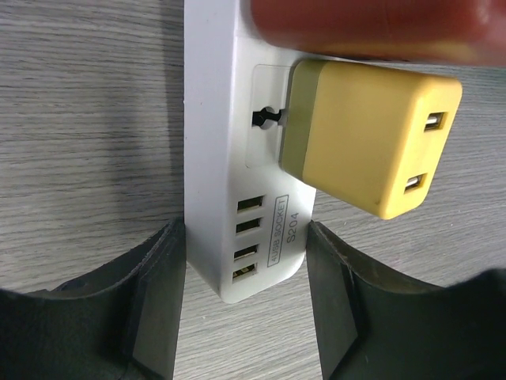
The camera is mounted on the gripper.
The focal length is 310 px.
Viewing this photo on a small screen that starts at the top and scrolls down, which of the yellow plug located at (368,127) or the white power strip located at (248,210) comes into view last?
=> The white power strip
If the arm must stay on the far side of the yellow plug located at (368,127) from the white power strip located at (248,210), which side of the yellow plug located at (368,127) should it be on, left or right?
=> Right
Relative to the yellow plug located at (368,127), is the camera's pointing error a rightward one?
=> No
